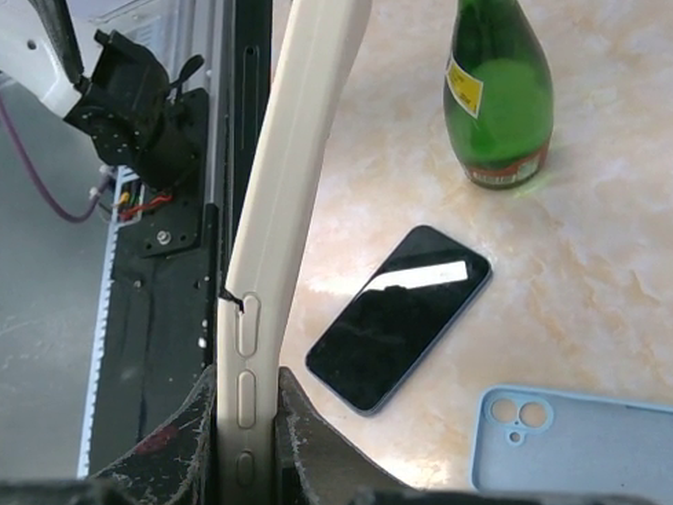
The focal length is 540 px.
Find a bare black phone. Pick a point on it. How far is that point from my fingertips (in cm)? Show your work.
Where the fingertips would meet: pixel (253, 380), depth ≈ 14.9 cm
Bare black phone: pixel (430, 278), depth ≈ 40.4 cm
Forward = object depth − fingertip depth = 40.4 − 14.9 = 25.5 cm
Right of the fingertips ≈ 12.6 cm
Down from the fingertips ≈ -4.2 cm
Distance = √(forward² + right² + down²) = √(25.5² + 12.6² + (-4.2)²) = 28.8 cm
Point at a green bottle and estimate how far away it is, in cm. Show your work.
Position in the image: (497, 79)
Edges: (445, 80), (551, 80)
Span in pixels = 551 − 445 = 106 px
True span ≈ 6.6 cm
Distance = focal length × true span / span in pixels = 540 × 6.6 / 106 = 33.6 cm
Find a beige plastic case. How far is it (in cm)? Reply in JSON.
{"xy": [332, 0], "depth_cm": 9.4}
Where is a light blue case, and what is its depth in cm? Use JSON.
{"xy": [595, 443], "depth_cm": 32.4}
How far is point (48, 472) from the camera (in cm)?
49.7
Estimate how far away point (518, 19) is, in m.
0.298
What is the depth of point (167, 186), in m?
0.547
